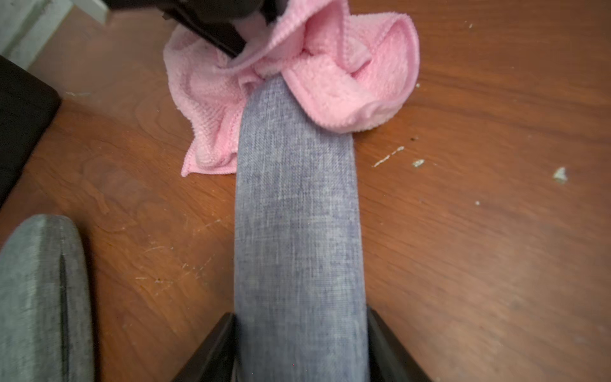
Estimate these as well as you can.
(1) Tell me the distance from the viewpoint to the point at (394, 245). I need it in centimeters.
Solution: About 10.6 cm
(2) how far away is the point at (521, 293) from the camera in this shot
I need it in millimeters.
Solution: About 87 mm
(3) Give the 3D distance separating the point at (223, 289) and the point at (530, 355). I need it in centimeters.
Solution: About 14.3 cm
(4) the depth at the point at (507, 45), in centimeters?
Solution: About 11.5 cm
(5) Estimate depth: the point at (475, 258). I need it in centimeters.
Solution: About 9.5 cm
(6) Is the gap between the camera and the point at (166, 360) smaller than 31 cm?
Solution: Yes
